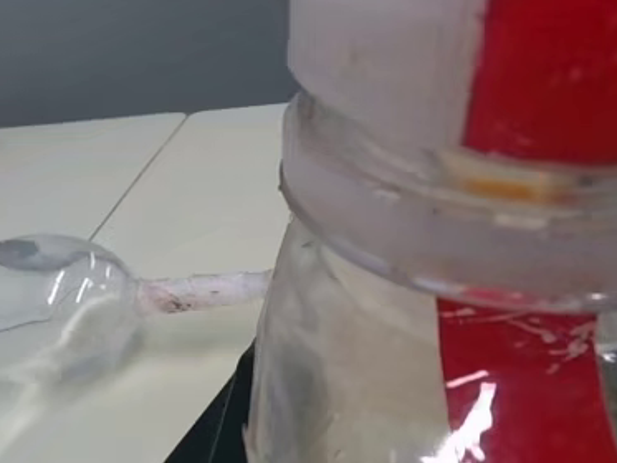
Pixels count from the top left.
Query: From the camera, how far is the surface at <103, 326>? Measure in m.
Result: 0.298 m
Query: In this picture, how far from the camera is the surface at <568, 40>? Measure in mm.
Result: 65 mm
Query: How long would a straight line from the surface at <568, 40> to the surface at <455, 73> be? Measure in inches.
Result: 0.5 in
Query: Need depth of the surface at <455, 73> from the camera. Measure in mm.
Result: 70 mm
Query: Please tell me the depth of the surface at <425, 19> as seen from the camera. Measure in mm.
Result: 69 mm
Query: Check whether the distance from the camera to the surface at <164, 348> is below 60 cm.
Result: yep
